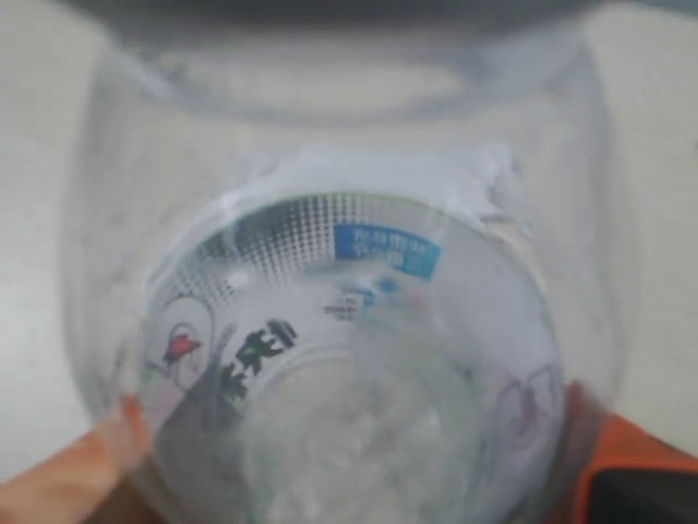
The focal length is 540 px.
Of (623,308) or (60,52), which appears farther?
(60,52)

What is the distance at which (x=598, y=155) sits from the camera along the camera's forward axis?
1.384 ft

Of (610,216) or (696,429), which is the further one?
(610,216)

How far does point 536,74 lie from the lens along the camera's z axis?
47.1cm

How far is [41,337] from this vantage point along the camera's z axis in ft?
1.146

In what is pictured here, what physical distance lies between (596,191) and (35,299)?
40.4 centimetres

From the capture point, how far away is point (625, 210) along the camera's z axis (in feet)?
1.284

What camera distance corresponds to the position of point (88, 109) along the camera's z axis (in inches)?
18.22

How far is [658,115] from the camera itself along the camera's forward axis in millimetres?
444

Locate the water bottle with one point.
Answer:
[349, 317]

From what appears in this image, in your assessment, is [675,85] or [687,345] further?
[675,85]

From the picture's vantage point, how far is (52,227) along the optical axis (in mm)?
400

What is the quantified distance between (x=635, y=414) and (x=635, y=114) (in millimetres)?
254

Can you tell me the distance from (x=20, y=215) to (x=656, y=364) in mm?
448

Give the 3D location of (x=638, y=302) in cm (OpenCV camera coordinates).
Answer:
(18.9, 4.1, 35.3)

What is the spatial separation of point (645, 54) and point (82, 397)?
0.528 m

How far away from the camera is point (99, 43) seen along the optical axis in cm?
51.3

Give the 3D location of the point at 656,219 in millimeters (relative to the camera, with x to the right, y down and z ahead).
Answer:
(219, -15, 385)
